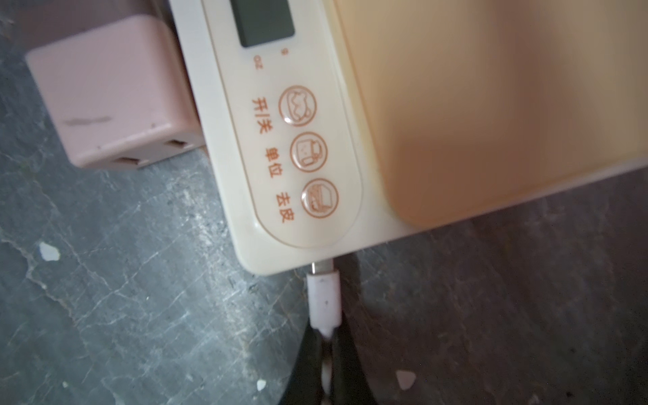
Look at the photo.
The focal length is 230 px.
Query: What's the distance to the spot at (385, 293) from the camera position? Roughly is fine. Answer in a sentence.
Result: From the lens, the spot at (385, 293) is about 0.10 m away.
Query: whats closer to the camera the spot at (294, 73) or the spot at (438, 262)
Answer in a sentence.
Result: Comparing the spot at (294, 73) and the spot at (438, 262), the smaller distance from the camera belongs to the spot at (294, 73).
Query: How far is the spot at (362, 367) located from the spot at (438, 262)? Roughly is fine. Answer in a sentence.
Result: Taking depth into account, the spot at (362, 367) and the spot at (438, 262) are 0.05 m apart.
Query: distance from camera to the spot at (176, 229)? Roughly is fine. Answer in a sentence.
Result: Looking through the camera, the spot at (176, 229) is about 0.09 m away.
Query: Would the spot at (557, 384) be more than 0.04 m from the camera in this shot?
Result: Yes.
